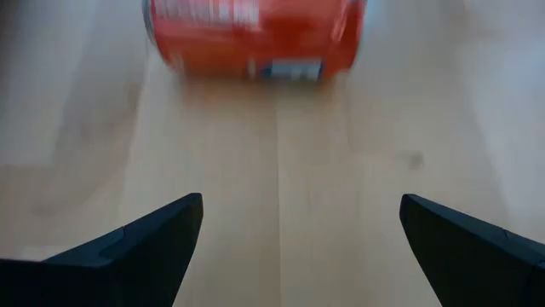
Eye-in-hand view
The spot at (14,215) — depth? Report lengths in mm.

Maybe 156 millimetres.

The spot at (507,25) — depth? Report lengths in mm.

Maybe 228 millimetres.

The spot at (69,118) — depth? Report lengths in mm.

Maybe 180 millimetres.

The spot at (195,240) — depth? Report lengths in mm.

Maybe 100 millimetres.

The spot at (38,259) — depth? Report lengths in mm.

Maybe 148 millimetres.

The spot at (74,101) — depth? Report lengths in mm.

Maybe 185 millimetres.

